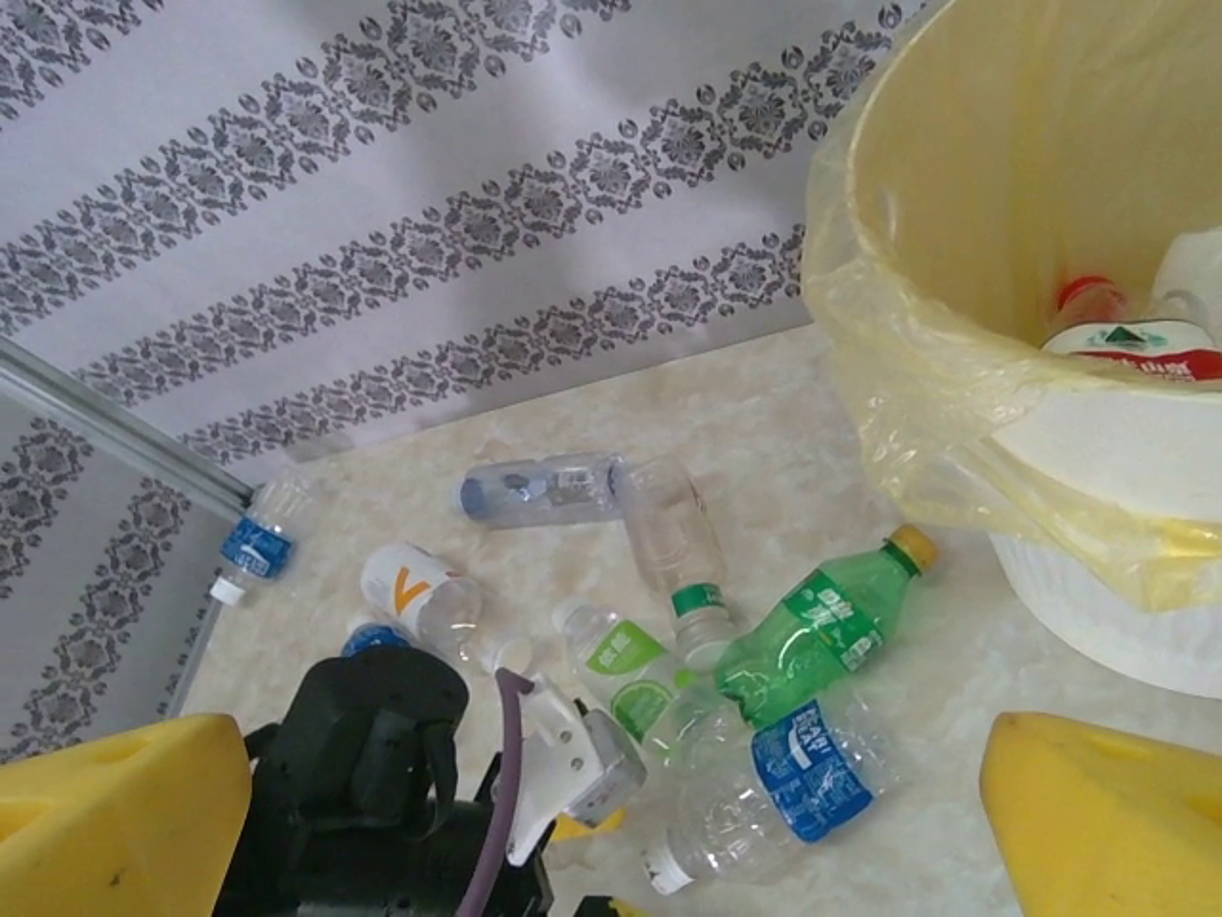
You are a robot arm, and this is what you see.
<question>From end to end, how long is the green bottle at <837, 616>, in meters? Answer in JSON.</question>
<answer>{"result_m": 0.156}</answer>
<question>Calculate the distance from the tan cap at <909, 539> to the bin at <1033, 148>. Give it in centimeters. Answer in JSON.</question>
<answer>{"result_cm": 22.7}</answer>
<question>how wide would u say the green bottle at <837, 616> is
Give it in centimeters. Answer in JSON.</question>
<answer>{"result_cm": 5.9}</answer>
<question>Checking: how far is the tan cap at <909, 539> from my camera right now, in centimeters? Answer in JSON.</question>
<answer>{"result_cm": 46.7}</answer>
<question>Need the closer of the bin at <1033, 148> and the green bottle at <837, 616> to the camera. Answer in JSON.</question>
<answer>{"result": "bin"}</answer>
